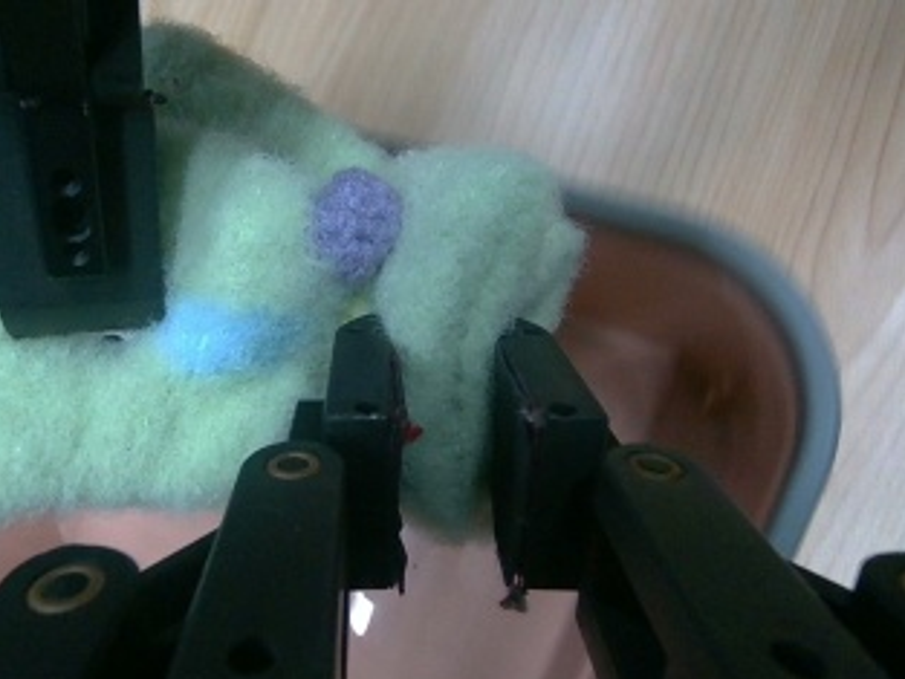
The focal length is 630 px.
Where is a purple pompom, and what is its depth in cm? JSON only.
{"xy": [354, 221], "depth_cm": 9.7}
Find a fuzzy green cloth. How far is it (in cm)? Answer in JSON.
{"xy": [244, 273], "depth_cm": 9.5}
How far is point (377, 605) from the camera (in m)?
0.216
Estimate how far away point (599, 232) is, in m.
0.130
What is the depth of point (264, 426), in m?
0.099
